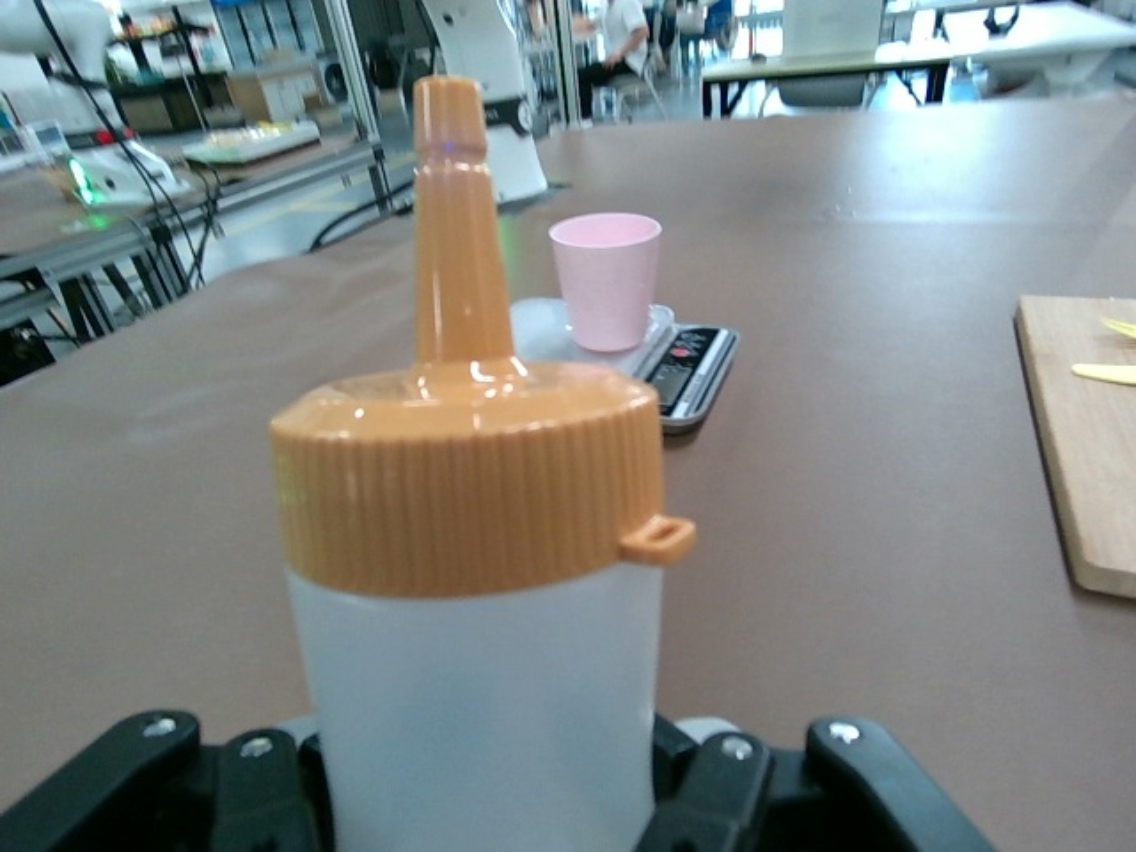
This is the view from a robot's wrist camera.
Input: Tell me the width of the pink cup in the real world. A rough figure will do.
Output: 0.07 m
Input: Farther one, the translucent whitish plastic squeeze bottle or the pink cup?
Output: the pink cup
Input: real length of the pink cup? A rough figure will do.
Output: 0.10 m
